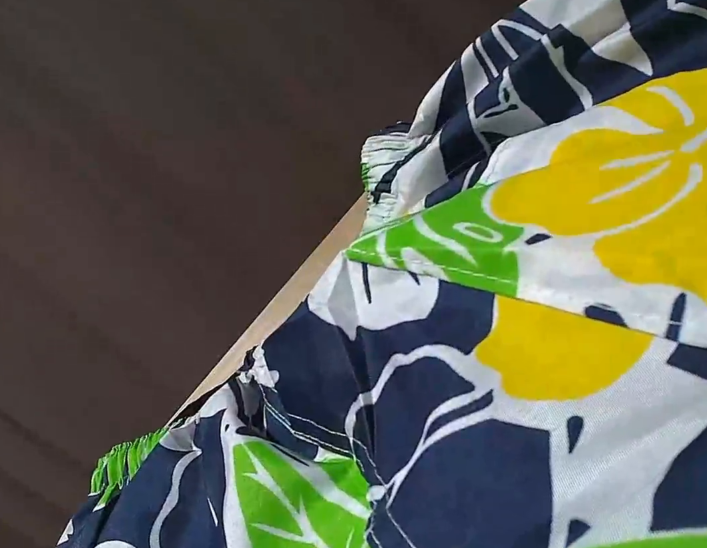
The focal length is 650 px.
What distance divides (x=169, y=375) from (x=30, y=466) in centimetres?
29.1

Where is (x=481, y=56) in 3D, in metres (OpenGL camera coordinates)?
(0.052, 0.089, -0.282)

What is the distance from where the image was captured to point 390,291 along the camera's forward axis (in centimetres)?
20.5

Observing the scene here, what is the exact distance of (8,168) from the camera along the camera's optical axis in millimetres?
965

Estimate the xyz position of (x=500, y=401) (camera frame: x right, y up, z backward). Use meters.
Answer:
(0.037, -0.030, -0.159)

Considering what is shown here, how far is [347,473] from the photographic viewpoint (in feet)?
0.671

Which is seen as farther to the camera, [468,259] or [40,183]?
[40,183]

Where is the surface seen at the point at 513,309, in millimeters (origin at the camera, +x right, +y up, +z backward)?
(42, -8, -174)

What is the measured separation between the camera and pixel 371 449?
18.6cm

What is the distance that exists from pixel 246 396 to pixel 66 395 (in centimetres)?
89.3

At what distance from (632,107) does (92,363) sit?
976 millimetres

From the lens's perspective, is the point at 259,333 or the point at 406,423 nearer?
the point at 406,423

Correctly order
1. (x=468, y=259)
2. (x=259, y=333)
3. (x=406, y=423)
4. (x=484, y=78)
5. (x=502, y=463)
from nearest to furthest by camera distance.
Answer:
(x=502, y=463), (x=406, y=423), (x=468, y=259), (x=484, y=78), (x=259, y=333)

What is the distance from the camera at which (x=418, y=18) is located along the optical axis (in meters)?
1.088

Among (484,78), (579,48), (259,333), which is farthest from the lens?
(259,333)

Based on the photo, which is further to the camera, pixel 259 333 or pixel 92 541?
pixel 259 333

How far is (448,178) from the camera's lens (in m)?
0.272

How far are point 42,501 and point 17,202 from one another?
0.506 metres

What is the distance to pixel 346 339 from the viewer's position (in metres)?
0.208

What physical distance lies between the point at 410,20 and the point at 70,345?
2.461 ft

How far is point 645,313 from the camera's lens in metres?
0.152

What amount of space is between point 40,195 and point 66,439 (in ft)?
1.323

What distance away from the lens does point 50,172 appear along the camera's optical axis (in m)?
0.983
